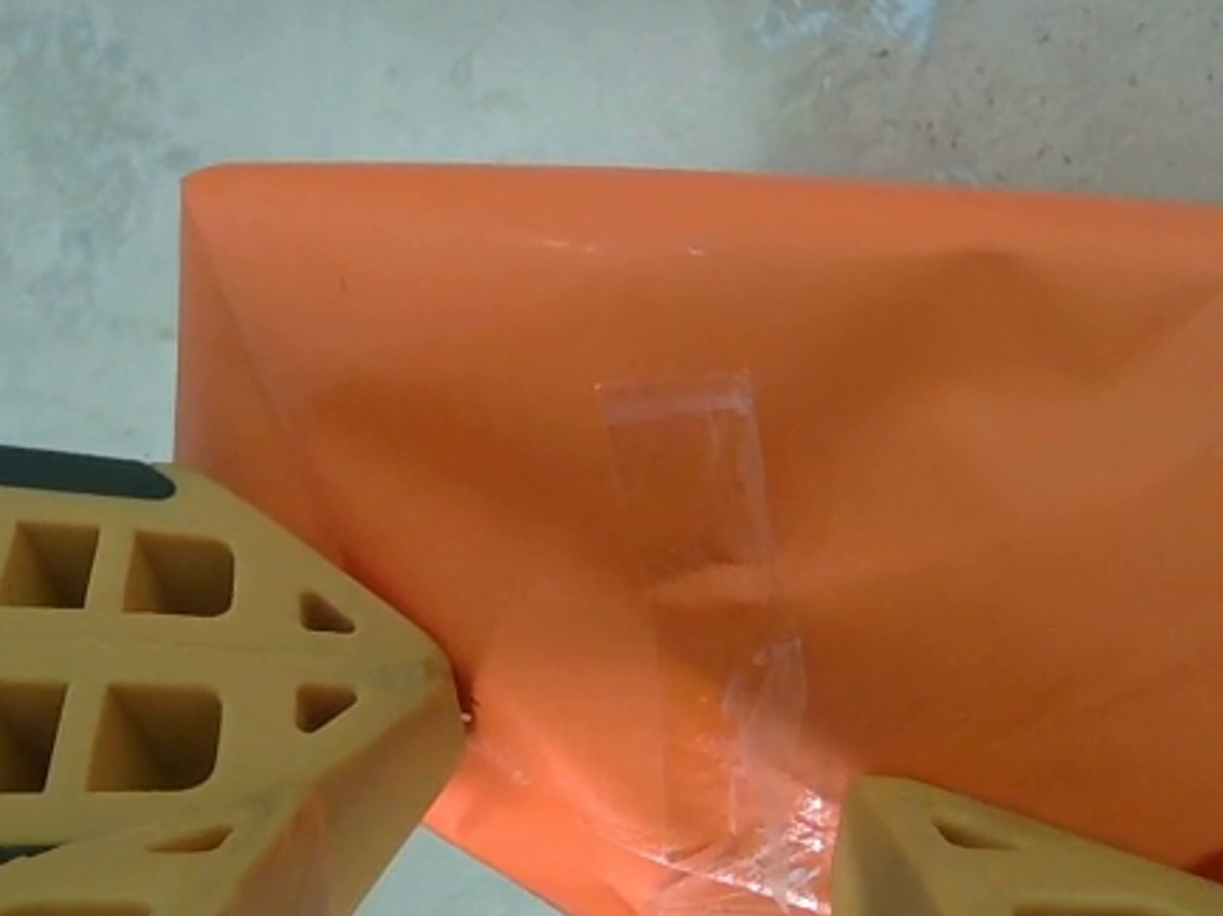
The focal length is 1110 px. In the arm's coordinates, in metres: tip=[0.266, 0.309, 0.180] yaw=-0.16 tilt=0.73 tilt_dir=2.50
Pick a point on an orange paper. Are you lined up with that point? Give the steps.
Orange paper: at (1055, 508)
Going straight down, the gripper lands at: (681, 801)
Gap right in the image ≈ 0.033 m
Gap up in the image ≈ 0.033 m
Image right, in the arm's axes = (cos(yaw), sin(yaw)) = (cos(-0.16), sin(-0.16)) = (0.987, -0.159)
Image up, in the arm's axes = (-sin(yaw), cos(yaw)) = (0.159, 0.987)
Move = gap right * image right + gap up * image up = 0.033 * (0.987, -0.159) + 0.033 * (0.159, 0.987) = (0.038, 0.027) m
New position = tip + move = (0.266, 0.309) + (0.038, 0.027) = (0.304, 0.336) m
Distance to move = sqrt(0.038^2 + 0.027^2) = 0.047 m
Lined up (within 0.02 m)? 0.047 >= 0.02, so no
